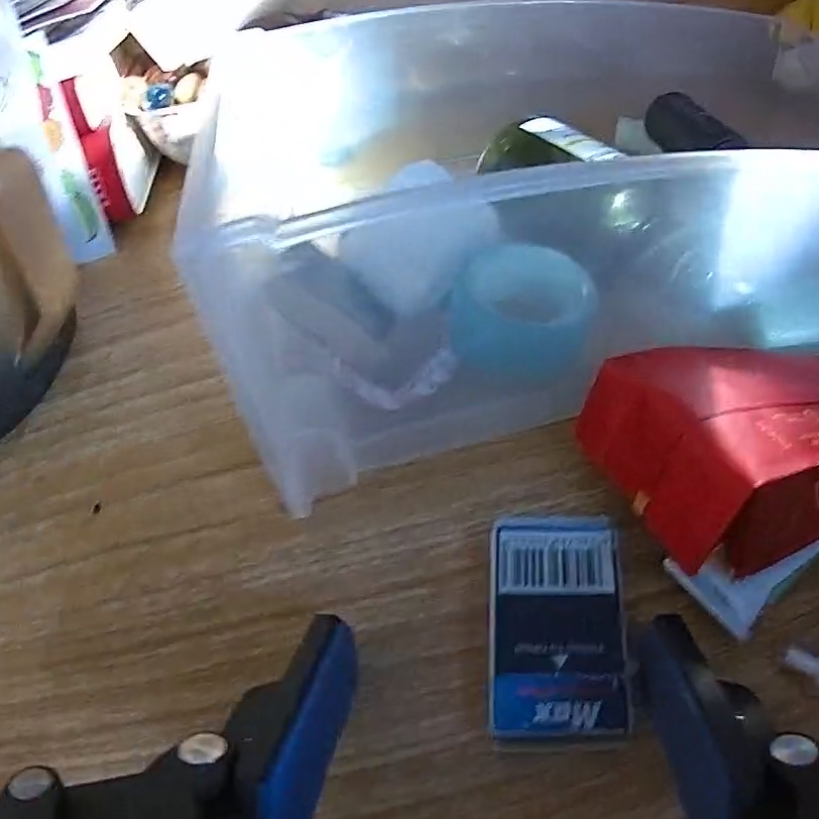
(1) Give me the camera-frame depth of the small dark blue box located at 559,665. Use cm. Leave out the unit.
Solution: 11.6
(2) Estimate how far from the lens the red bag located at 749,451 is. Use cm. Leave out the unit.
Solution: 10.9
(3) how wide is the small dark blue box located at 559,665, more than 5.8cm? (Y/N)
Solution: N
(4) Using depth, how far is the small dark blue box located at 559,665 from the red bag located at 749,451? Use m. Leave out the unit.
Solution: 0.055
